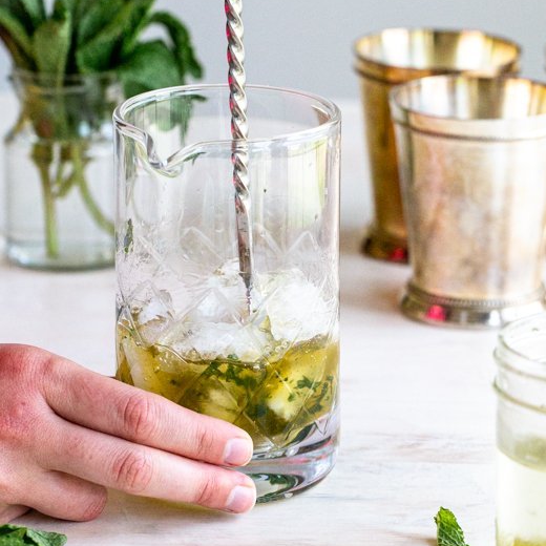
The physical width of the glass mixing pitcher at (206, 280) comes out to 3 inches.
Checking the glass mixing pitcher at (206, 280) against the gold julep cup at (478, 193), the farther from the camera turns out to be the gold julep cup.
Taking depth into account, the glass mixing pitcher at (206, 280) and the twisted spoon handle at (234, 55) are 4 inches apart.
